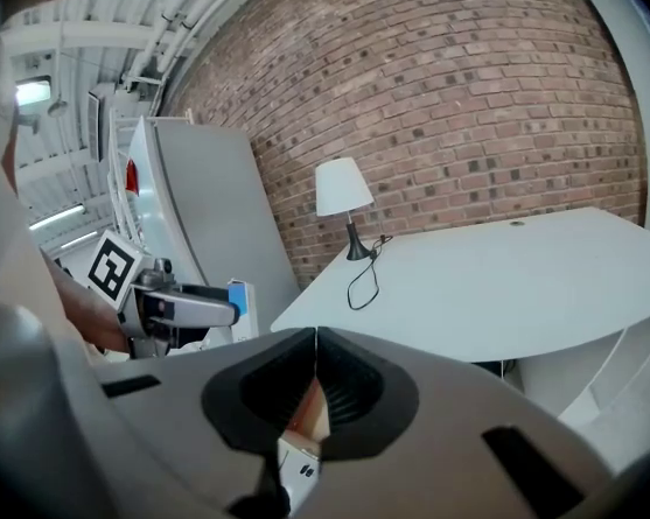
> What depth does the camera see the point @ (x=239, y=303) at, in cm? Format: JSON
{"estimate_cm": 17.9}
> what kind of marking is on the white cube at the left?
it has a black and white square pattern, like a fiducial tag.
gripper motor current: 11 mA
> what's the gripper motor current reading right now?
the gripper motor current is 11 mA.
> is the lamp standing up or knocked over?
standing upright
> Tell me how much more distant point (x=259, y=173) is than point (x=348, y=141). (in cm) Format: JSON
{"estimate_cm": 27.4}
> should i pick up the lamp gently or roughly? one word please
gently
